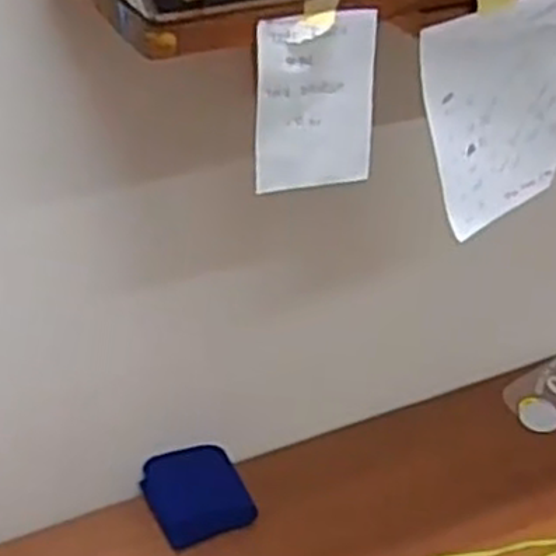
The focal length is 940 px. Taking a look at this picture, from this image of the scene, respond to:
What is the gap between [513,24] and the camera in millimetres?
636

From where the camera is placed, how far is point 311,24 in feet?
1.899

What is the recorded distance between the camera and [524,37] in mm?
643

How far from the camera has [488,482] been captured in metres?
1.131

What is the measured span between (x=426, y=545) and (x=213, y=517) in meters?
0.250

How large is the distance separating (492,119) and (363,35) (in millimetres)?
124

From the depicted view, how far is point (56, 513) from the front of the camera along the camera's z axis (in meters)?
1.121

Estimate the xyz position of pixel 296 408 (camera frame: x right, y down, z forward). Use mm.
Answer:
(24, 171, 1223)

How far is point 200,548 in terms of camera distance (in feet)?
3.499

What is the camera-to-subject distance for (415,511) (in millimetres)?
1099

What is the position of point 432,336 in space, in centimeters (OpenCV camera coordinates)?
(20.9, 8.1, 127.2)

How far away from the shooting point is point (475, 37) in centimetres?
63.0

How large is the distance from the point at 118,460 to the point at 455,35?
709 millimetres

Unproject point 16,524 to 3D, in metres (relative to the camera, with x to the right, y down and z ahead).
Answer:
(-0.311, 0.293, 1.108)

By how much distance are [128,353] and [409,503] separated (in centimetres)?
38.2

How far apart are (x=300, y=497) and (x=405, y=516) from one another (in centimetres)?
13.2

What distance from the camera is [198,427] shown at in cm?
117.2
